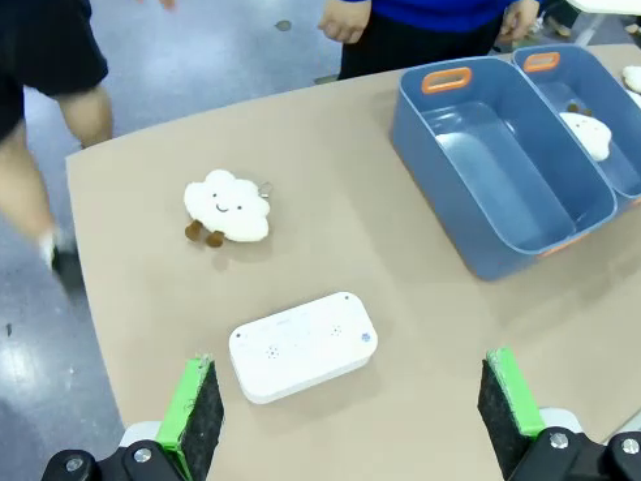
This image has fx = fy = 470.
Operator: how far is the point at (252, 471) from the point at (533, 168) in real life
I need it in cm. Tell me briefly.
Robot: approx 53.3 centimeters
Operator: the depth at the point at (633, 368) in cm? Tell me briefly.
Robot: Estimated at 50.2 centimeters.
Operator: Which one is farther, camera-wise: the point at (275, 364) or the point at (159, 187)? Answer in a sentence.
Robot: That's the point at (159, 187).
